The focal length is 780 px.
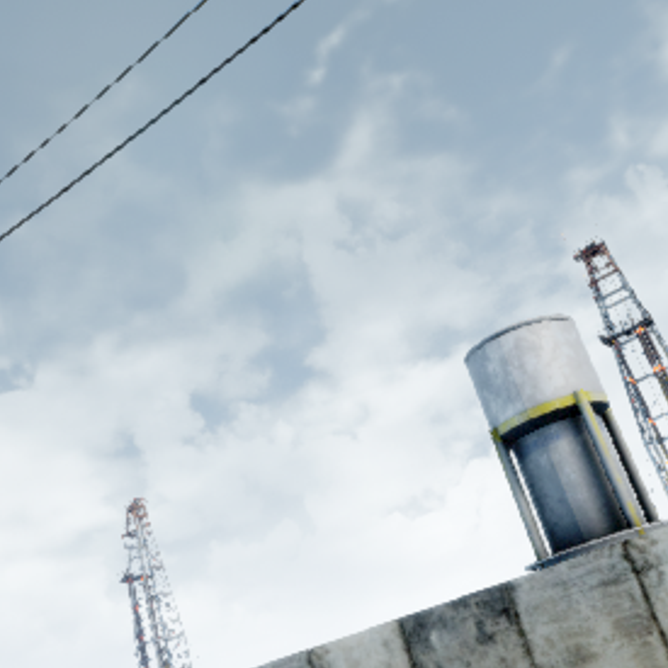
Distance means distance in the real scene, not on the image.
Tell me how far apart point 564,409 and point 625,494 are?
3.26 m

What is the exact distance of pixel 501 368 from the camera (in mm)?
26494

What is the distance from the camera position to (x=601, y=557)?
6918 mm

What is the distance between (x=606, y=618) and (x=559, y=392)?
63.5 feet

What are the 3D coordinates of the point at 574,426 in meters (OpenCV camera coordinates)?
(7.92, 3.15, 25.48)

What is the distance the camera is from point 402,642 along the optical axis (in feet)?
25.7

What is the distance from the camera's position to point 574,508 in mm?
24584

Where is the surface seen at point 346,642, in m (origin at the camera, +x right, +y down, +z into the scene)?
(0.13, 3.36, 8.21)

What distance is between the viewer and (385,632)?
7969 millimetres

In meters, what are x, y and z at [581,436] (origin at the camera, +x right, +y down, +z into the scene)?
(8.12, 3.46, 25.34)

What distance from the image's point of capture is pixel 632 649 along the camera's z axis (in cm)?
661

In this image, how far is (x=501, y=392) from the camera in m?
26.4

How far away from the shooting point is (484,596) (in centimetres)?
745

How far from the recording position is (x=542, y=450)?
2555cm
